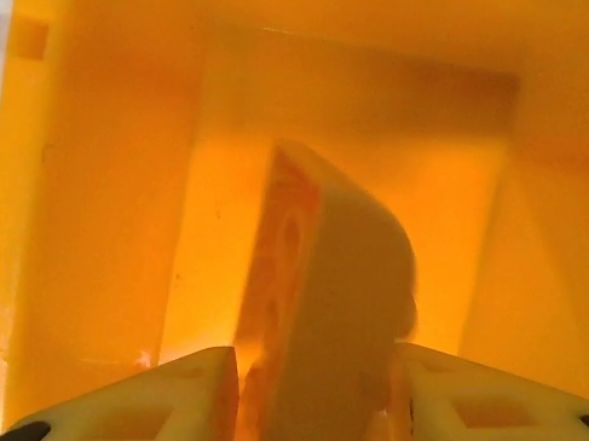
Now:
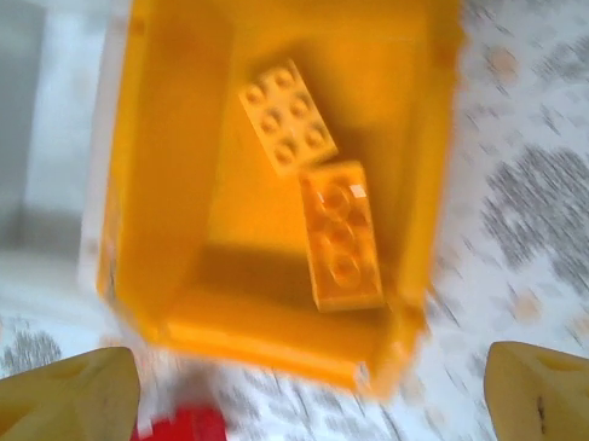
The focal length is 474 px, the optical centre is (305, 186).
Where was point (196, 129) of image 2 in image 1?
[147, 207]
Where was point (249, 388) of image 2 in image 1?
out of view
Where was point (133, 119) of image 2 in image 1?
[19, 244]
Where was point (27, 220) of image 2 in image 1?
out of view
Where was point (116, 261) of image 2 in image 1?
out of view
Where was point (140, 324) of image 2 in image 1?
out of view
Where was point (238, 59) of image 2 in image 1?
[220, 80]
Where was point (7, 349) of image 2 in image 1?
out of view
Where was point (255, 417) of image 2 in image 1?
out of view
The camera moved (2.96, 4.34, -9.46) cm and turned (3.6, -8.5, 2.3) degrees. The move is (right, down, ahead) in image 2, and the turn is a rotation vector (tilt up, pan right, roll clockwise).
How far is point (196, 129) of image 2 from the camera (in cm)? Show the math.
In image 1: (147, 207)
Lens distortion: small
Corrected for the turn = (147, 207) rotated by (-3.6, 8.5, -2.3) degrees = (223, 240)
Disparity in y = 240 - 129 = 111 px
Pixels from centre = 240 - 186 = 54 px
Depth = (focal length × move down - pixels from centre × move ahead) / disparity = (474 × 4.34 - 54 × (-9.46)) / 111 = (2057.16 - (-510.84)) / 111 = 2568 / 111 = 23.1 cm
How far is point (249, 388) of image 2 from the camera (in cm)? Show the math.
In image 1: out of view, so can't triangulate
Depth by eye ≈ 25.8 cm
